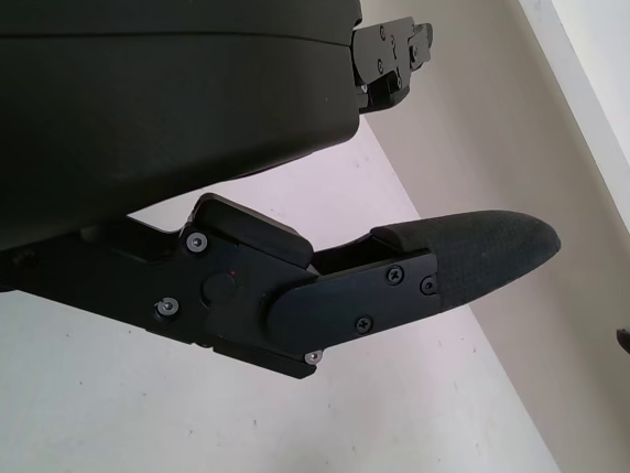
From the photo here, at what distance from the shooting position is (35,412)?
6.09 inches

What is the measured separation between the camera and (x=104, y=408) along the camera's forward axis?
17.5 cm

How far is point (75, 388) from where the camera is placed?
0.169 meters

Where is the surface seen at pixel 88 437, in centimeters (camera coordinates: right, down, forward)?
(-8.6, 7.6, 16.5)

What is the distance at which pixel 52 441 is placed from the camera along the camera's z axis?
0.155 metres

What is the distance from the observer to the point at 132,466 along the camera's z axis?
0.173m

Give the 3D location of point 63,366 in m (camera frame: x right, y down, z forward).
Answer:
(-0.098, 0.050, 0.169)

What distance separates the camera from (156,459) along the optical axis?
0.600 ft

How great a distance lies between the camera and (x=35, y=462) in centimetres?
14.9

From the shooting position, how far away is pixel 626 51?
0.441 m

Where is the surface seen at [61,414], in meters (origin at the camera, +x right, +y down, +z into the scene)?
(-0.094, 0.066, 0.161)

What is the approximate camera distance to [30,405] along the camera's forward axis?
0.507ft
